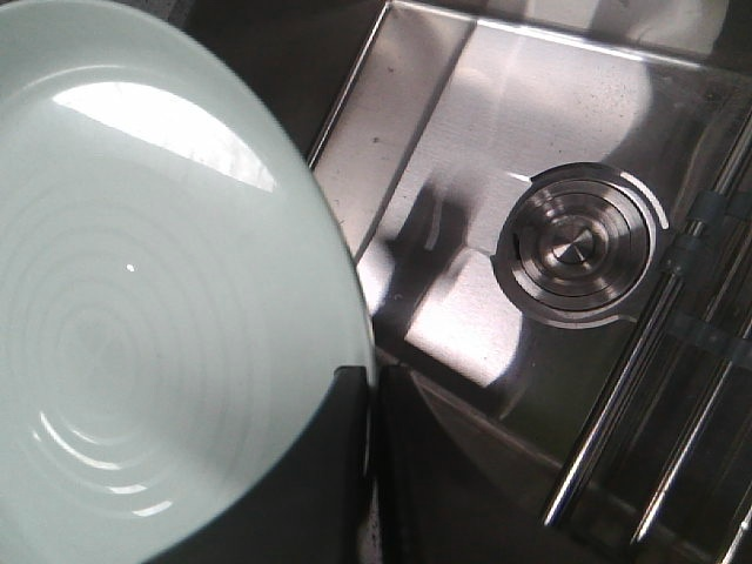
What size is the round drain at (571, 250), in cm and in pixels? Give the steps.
Real size ≈ 13.0 cm
Endpoints: (528, 313), (624, 175)
Size in pixels = √((624 − 528)² + (313 − 175)²) = 168 px
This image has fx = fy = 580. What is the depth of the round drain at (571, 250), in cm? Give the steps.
Distance from the camera = focal length × real size / size in pixels = 580 × 13.0 / 168 = 44.9 cm
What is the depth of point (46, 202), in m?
0.170
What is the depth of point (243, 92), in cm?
12.7
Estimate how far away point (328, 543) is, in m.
0.060
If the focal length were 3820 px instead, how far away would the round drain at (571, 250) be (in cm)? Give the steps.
Distance from the camera = focal length × real size / size in pixels = 3820 × 13.0 / 168 = 295.6 cm
